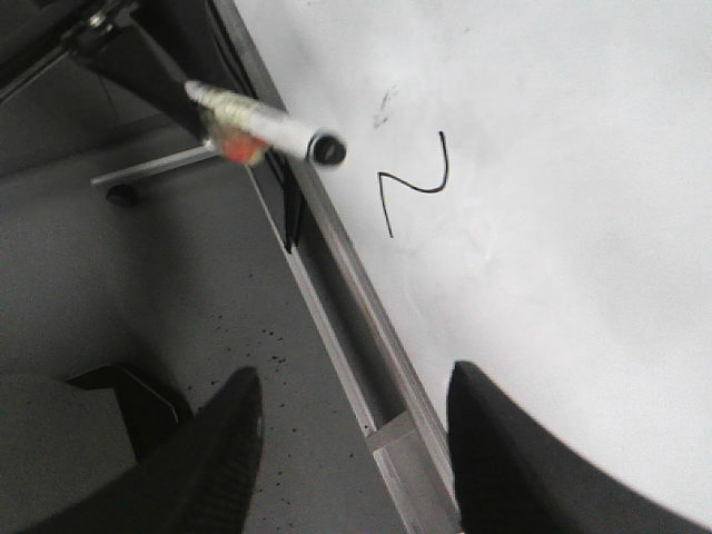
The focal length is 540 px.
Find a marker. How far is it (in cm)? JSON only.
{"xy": [270, 125], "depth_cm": 21.8}
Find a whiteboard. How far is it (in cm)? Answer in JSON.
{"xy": [552, 269], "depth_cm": 29.2}
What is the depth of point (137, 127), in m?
1.33
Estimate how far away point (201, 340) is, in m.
1.21
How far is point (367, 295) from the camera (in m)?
0.39
